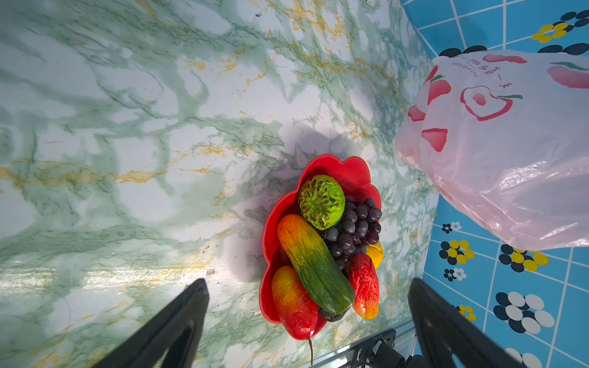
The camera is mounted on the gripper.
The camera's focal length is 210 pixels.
To be in the horizontal centre of the wrist-camera image, the plastic bag at (494,132) would need to be nudged to the left.
The yellow fruit at (375,249) lies, in relation to the plastic bag at (494,132), on the left side of it in the image.
The plastic bag at (494,132) sits, compared with the long green fruit at (328,286), to the right in the photo.
Looking at the image, the plastic bag at (494,132) is positioned relative to the long green fruit at (328,286) in this vertical direction: up.
the yellow fruit at (375,249) is the destination; in depth from the camera, the plastic bag at (494,132) goes farther
the on-screen vertical direction for getting the yellow fruit at (375,249) to the plastic bag at (494,132) is up
